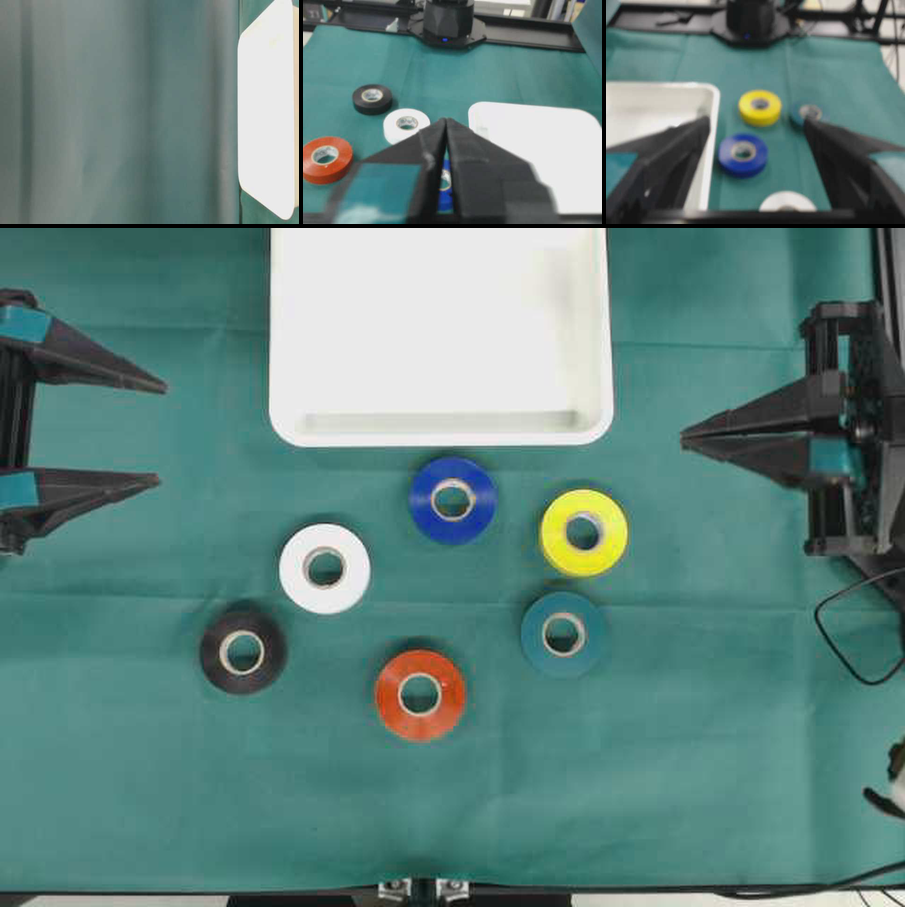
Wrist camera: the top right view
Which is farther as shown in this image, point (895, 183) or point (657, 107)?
point (657, 107)

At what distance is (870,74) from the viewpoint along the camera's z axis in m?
0.655

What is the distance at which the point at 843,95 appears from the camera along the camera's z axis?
0.593 m

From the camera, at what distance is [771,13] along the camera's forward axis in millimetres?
732

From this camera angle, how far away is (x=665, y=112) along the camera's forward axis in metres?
0.524

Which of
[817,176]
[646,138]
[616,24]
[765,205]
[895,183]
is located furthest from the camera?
[616,24]

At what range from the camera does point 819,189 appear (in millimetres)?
419

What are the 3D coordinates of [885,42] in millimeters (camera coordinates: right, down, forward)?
(352, -177, 771)

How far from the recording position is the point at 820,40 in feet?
2.540

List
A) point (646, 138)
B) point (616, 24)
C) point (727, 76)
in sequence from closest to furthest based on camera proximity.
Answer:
1. point (646, 138)
2. point (727, 76)
3. point (616, 24)

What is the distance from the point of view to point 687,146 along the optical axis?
0.124 m

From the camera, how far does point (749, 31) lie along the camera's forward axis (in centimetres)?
73.1

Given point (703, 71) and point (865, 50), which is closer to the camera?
point (703, 71)

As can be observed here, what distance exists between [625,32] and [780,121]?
19.50 inches

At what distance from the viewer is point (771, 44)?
743 mm

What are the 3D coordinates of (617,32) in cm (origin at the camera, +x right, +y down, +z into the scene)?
(-34.2, -20.2, 76.1)

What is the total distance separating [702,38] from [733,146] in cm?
39.9

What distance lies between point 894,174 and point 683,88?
45.2cm

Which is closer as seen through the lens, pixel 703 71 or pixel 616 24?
pixel 703 71

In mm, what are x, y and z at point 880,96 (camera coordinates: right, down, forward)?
(262, -29, 596)

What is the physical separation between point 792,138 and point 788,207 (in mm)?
142

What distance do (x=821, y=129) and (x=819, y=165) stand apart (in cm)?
2.2

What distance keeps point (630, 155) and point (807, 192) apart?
353 mm
